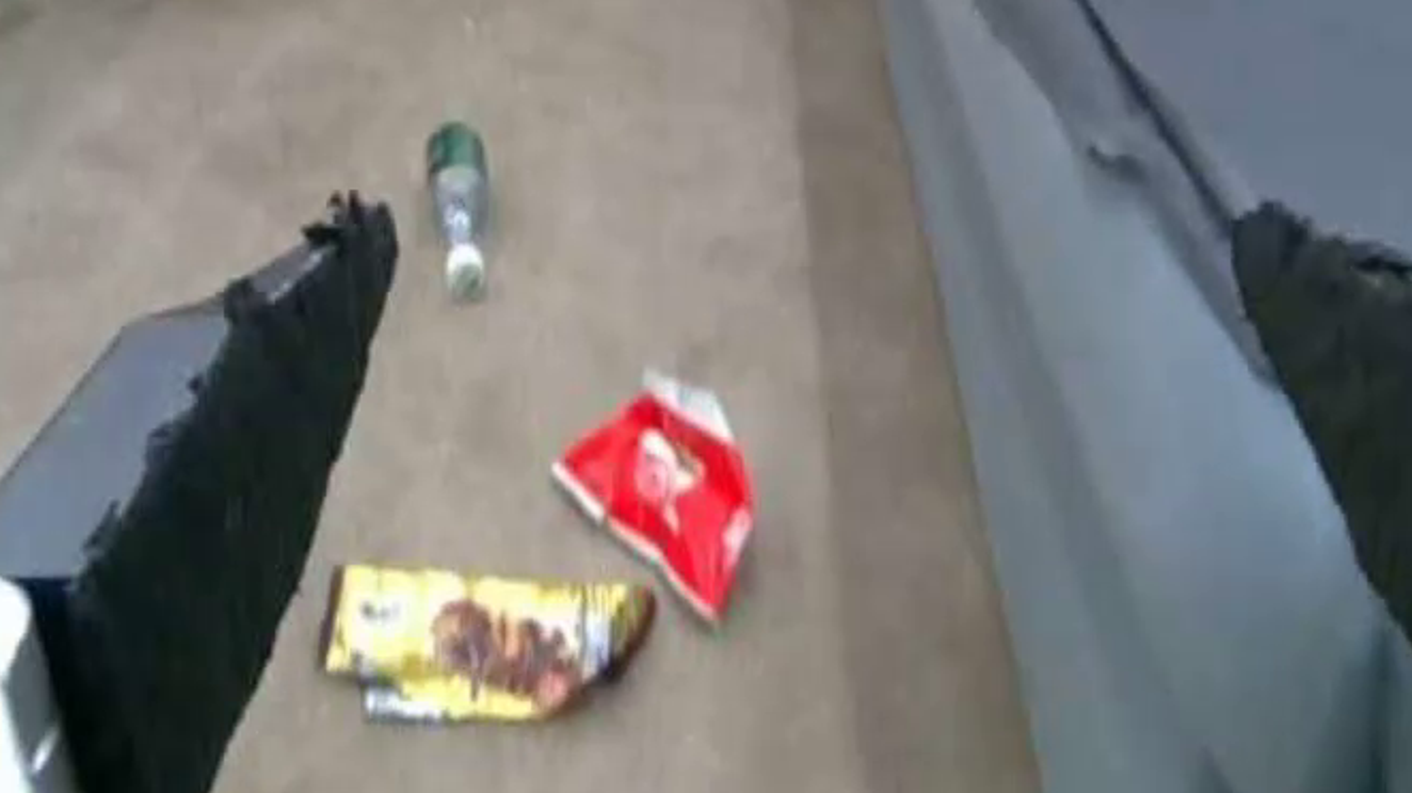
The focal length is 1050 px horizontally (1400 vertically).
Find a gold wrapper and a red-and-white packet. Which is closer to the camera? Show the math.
Gold wrapper: at (440, 642), depth: about 64.9 cm
Red-and-white packet: at (662, 478), depth: about 72.9 cm
Compare the depths: 64.9 < 72.9
Answer: gold wrapper
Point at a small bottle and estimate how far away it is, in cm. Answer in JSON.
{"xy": [455, 158], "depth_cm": 97.6}
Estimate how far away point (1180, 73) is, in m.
0.532
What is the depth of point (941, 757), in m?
0.635
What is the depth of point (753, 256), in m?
1.012
